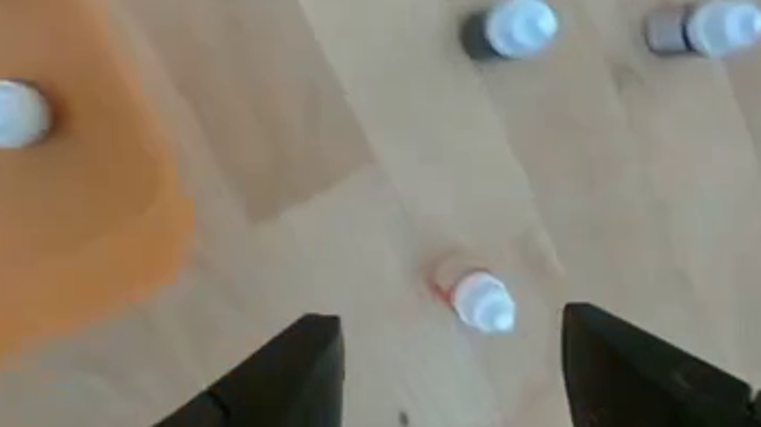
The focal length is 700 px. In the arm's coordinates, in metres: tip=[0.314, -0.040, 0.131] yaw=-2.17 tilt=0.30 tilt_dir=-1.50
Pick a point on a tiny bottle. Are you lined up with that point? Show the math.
Tiny bottle: pixel (712, 26)
Spot straight below the gripper: (325, 200)
Offset right in the image ~ 0.126 m
Offset up in the image ~ 0.058 m
Image right, in the arm's axes = (cos(yaw), sin(yaw)) = (cos(-2.17), sin(-2.17)) = (-0.564, -0.826)
Image up, in the arm's axes = (-sin(yaw), cos(yaw)) = (0.826, -0.564)
Move = offset right * image right + offset up * image up = 0.126 * (-0.564, -0.826) + 0.058 * (0.826, -0.564) = (-0.023, -0.137) m
New position = tip + move = (0.314, -0.040) + (-0.023, -0.137) = (0.291, -0.177) m
Distance to move = sqrt((-0.023)**2 + (-0.137)**2) = 0.139 m
Lined up (within 0.02 m)? 0.139 >= 0.02, so no
